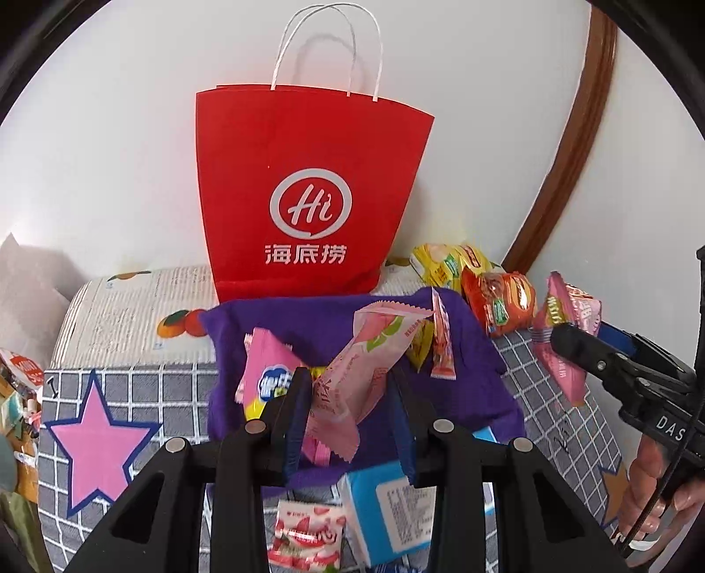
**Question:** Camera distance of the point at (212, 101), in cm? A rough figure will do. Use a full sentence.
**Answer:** The range from the camera to the point at (212, 101) is 15cm.

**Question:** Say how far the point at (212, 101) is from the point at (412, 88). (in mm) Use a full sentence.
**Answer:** As the crow flies, the point at (212, 101) to the point at (412, 88) is 279mm.

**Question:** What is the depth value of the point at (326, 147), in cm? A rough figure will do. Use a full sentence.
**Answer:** The camera sees the point at (326, 147) at a depth of 22cm.

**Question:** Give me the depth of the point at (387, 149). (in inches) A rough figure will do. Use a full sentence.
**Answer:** In this image, the depth of the point at (387, 149) is roughly 9in.

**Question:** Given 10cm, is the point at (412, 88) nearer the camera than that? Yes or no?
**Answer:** no

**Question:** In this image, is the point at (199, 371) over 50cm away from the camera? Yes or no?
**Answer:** no

